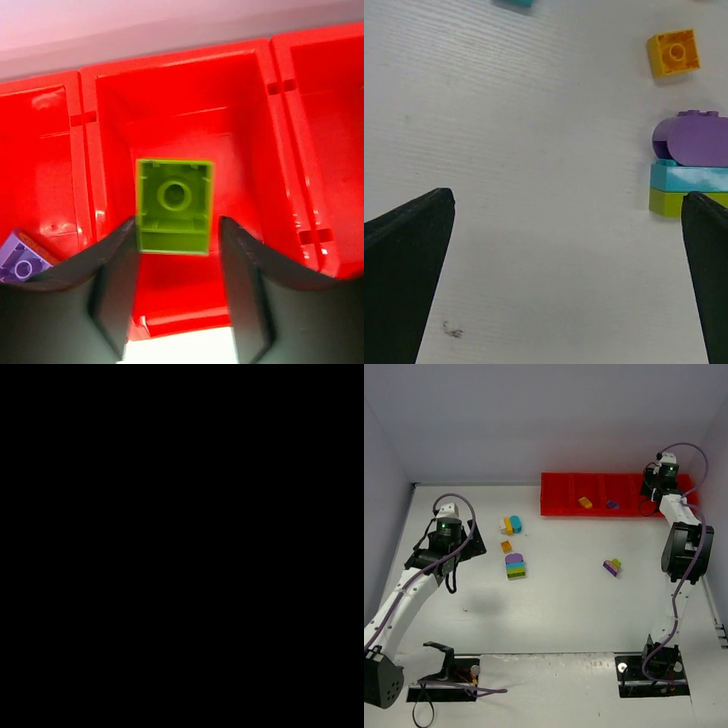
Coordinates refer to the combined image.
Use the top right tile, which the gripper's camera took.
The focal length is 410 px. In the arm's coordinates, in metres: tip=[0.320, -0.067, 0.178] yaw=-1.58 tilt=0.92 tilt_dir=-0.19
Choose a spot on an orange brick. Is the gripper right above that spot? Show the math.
Orange brick: pixel (674, 54)
Spot straight below the gripper: (524, 177)
Error right in the image ≈ 0.116 m
Error up in the image ≈ 0.097 m
Image right, in the arm's axes = (cos(yaw), sin(yaw)) = (cos(-1.58), sin(-1.58)) = (-0.009, -1.000)
Image up, in the arm's axes = (-sin(yaw), cos(yaw)) = (1.000, -0.009)
Move = error right × image right + error up × image up = 0.116 × (-0.009, -1.000) + 0.097 × (1.000, -0.009) = (0.096, -0.117) m
Target = tip + move = (0.320, -0.067) + (0.096, -0.117) = (0.416, -0.184) m
Length of the move = √(0.096² + (-0.117)²) = 0.151 m
Lined up (within 0.02 m)? 0.151 ≥ 0.02, so no
